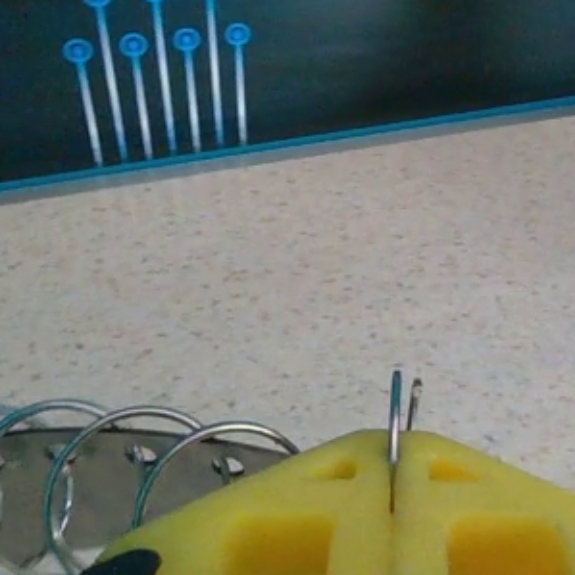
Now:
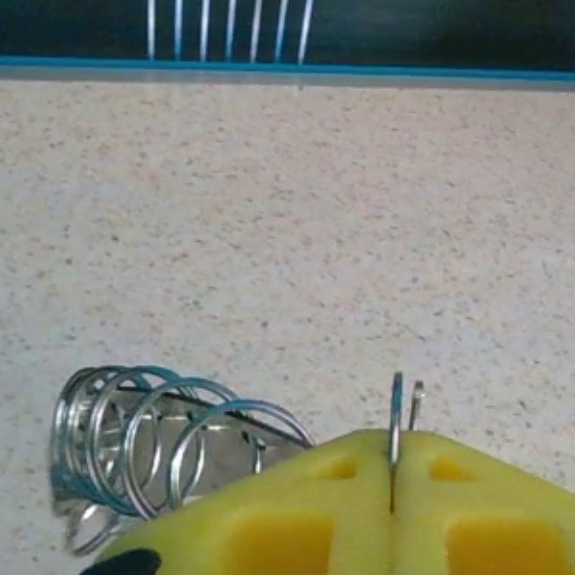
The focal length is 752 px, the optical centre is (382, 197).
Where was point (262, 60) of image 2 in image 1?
[207, 148]
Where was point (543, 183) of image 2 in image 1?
[488, 219]
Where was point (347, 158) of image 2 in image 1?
[296, 229]
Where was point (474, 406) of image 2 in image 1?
hidden
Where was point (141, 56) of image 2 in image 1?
[89, 165]
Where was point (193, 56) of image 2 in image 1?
[139, 157]
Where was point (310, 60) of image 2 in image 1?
[253, 140]
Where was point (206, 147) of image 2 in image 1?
[159, 242]
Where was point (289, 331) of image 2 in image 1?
[255, 407]
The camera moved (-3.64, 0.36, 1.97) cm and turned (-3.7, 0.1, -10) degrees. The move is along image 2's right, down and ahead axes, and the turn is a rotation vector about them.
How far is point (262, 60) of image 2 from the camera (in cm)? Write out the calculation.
In image 1: (207, 148)
Lens distortion: small
Corrected for the turn = (207, 148) rotated by (3.7, -0.1, 10) degrees = (220, 69)
Parallax in x = 220 - 262 = -42 px
Pixels from centre = 220 - 382 = -162 px
Depth = (focal length · move right - pixels from centre · move ahead) / parallax = (752 · (-3.64) - (-162) · 1.97) / (-42) = (-2737.28 - (-319.14)) / (-42) = -2418.14 / (-42) = 57.6 cm
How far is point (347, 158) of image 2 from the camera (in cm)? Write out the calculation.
In image 1: (296, 229)
Lens distortion: small
Corrected for the turn = (296, 229) rotated by (3.7, -0.1, 10) degrees = (295, 165)
Parallax in x = 295 - 347 = -52 px
Pixels from centre = 295 - 382 = -87 px
Depth = (focal length · move right - pixels from centre · move ahead) / parallax = (752 · (-3.64) - (-87) · 1.97) / (-52) = (-2737.28 - (-171.39)) / (-52) = -2565.89 / (-52) = 49.3 cm
